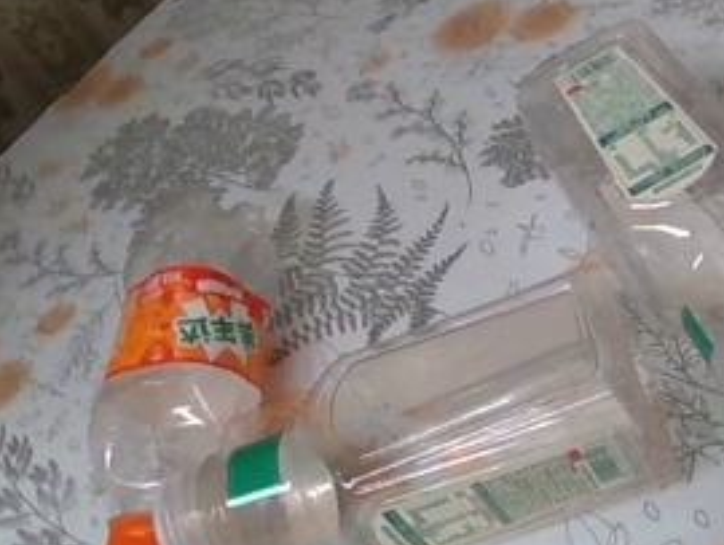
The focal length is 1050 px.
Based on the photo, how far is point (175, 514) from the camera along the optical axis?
0.337m

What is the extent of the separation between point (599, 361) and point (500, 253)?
0.134 meters

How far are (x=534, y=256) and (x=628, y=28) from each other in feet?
0.305

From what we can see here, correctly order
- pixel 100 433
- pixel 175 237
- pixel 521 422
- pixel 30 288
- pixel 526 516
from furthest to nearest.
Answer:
1. pixel 30 288
2. pixel 175 237
3. pixel 100 433
4. pixel 526 516
5. pixel 521 422

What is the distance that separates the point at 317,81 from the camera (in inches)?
22.07

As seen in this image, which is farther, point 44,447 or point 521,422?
point 44,447

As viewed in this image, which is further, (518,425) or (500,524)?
(500,524)

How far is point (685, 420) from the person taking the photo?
0.326 metres

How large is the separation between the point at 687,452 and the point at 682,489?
0.013 meters

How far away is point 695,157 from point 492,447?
110 mm

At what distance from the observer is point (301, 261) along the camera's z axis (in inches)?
18.46

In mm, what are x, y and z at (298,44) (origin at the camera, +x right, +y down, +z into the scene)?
(-34, -129, 598)

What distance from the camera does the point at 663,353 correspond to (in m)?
0.346

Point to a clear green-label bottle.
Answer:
[467,422]

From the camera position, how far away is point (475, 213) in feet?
1.427

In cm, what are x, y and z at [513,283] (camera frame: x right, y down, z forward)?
(5.9, 0.4, 39.9)

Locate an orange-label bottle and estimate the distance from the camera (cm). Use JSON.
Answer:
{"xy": [186, 369], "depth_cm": 38.2}

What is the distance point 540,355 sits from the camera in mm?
294

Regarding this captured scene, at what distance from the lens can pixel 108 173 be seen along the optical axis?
0.599 meters
